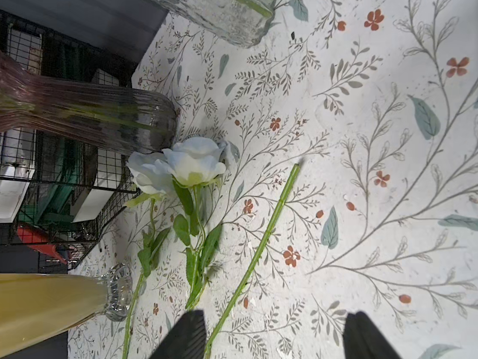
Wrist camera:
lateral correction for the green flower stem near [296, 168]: right
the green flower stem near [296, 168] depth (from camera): 27cm
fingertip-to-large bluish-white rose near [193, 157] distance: 25cm
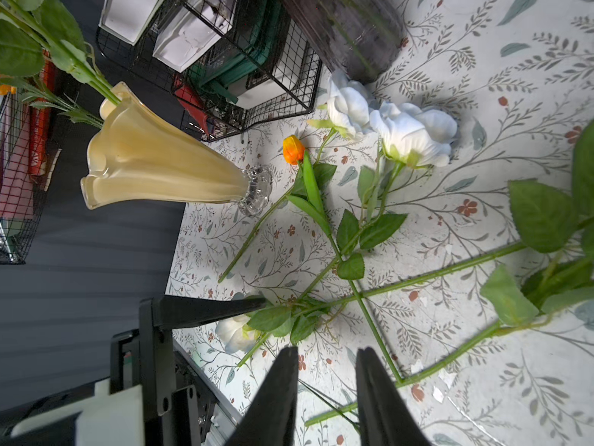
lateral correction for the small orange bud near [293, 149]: left
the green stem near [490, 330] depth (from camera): 20cm
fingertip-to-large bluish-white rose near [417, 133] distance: 19cm
